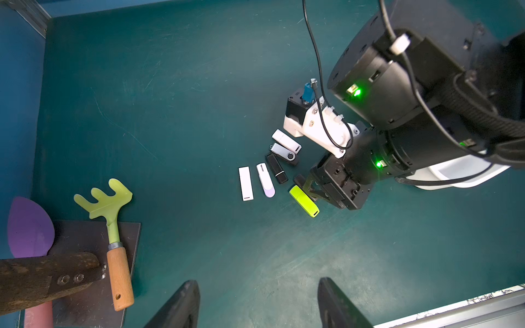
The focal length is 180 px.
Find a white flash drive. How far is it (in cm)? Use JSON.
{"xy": [265, 178], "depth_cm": 31.5}
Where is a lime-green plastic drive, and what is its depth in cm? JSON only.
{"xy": [298, 194], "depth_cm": 31.1}
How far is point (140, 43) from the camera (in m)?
0.393
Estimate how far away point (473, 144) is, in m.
0.119
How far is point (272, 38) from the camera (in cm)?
40.4
